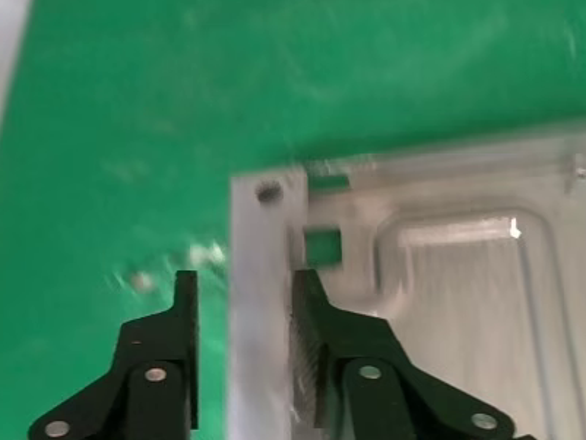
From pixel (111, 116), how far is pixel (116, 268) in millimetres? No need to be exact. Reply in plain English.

The straight-line distance between pixel (111, 116) and pixel (116, 268) is 67 mm.

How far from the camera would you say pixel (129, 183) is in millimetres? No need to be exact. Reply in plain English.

The camera sees pixel (129, 183) at a depth of 237 mm.

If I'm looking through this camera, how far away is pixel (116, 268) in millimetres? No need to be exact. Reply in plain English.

From the look of it, pixel (116, 268) is 223 mm from the camera.

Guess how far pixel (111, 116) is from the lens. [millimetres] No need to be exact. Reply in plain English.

Pixel (111, 116) is at a depth of 253 mm.

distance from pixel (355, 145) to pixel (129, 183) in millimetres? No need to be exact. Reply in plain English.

The real-world distance between pixel (355, 145) and pixel (129, 183) is approximately 84 mm.

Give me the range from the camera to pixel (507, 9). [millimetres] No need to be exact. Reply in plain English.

Looking through the camera, pixel (507, 9) is about 228 mm away.

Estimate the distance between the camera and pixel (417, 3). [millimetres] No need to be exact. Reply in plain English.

From the viewpoint of this photo, pixel (417, 3) is 238 mm away.

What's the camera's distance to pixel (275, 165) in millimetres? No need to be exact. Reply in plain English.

The estimated depth of pixel (275, 165) from the camera is 223 mm.

